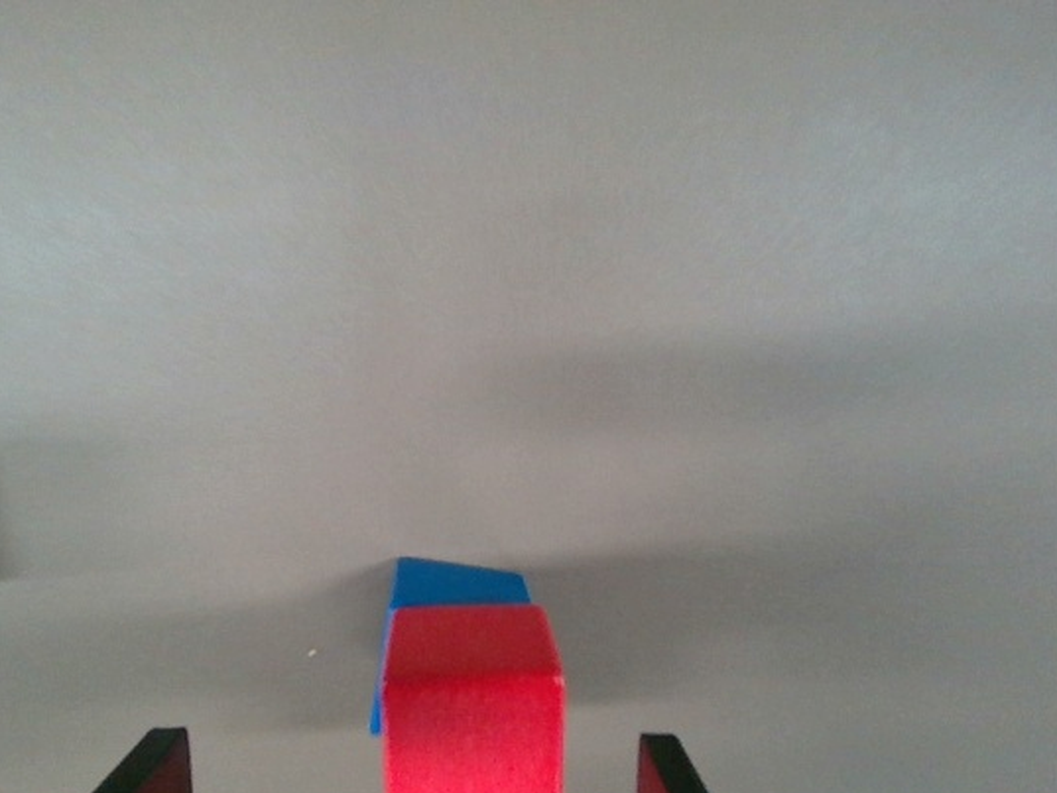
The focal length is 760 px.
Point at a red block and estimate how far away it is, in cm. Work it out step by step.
Pixel: (473, 748)
Edge pixels: (385, 722), (564, 718)
Size in the image = √((564 − 385)² + (722 − 718)²) = 179 px
Actual size ≈ 4.8 cm
Depth = focal length × actual size / size in the image = 760 × 4.8 / 179 = 20.4 cm
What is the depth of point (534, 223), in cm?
26.5
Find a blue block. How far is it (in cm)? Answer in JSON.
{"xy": [455, 585], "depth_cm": 27.7}
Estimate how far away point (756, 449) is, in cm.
28.4
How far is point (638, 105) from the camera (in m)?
0.257
